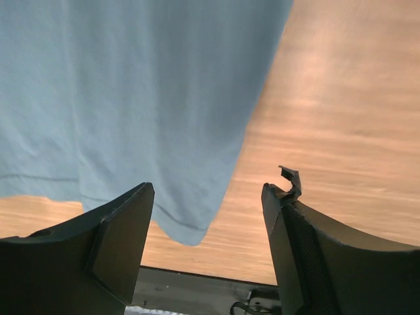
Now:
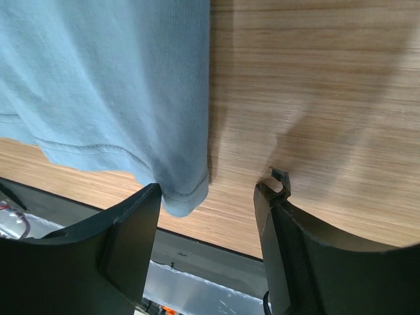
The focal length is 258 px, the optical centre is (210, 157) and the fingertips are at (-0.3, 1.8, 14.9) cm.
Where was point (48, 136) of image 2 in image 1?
[100, 196]
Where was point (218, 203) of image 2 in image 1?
[208, 237]
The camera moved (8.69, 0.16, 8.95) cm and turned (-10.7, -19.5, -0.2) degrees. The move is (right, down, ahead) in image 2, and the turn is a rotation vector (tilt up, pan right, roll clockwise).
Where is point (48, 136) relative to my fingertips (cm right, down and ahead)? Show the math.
Same point in image 1: (100, 196)
Lens distortion: small
Without the rotation = (100, 196) rotated by (10.7, 19.5, 0.2) degrees = (195, 146)
Disparity in x = 195 - 48 = 147 px
Pixels from centre = 195 - 210 = -15 px
Depth = (focal length × move right - pixels from centre × move ahead) / disparity = (258 × 8.69 - (-15) × 8.95) / 147 = (2242.02 - (-134.25)) / 147 = 2376.27 / 147 = 16.2 cm
Right of the camera ≈ -10.4 cm
Down from the camera ≈ -1.3 cm
From the fingertips = (right, down, depth) - fingertips = (-10.4, -1.3, 16.2) - (-0.3, 1.8, 14.9) = (-10.1, -3.1, 1.3) cm
If I closed now, would that point be between the fingertips? no
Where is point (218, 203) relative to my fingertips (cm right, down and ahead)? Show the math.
Same point in image 1: (208, 237)
Lens distortion: small
Without the rotation = (208, 237) rotated by (10.7, 19.5, 0.2) degrees = (297, 189)
Disparity in x = 297 - 218 = 79 px
Pixels from centre = 297 - 210 = 87 px
Depth = (focal length × move right - pixels from centre × move ahead) / disparity = (258 × 8.69 - 87 × 8.95) / 79 = (2242.02 - 778.65) / 79 = 1463.37 / 79 = 18.5 cm
Right of the camera = (x - centre x) × depth / focal length = (218 - 210) × 18.5 / 258 = 0.6 cm
Down from the camera = (y - centre y) × depth / focal length = (203 - 157) × 18.5 / 258 = 3.3 cm
From the fingertips = (right, down, depth) - fingertips = (0.6, 3.3, 18.5) - (-0.3, 1.8, 14.9) = (0.9, 1.5, 3.6) cm
If I closed now, would that point be between the fingertips? no
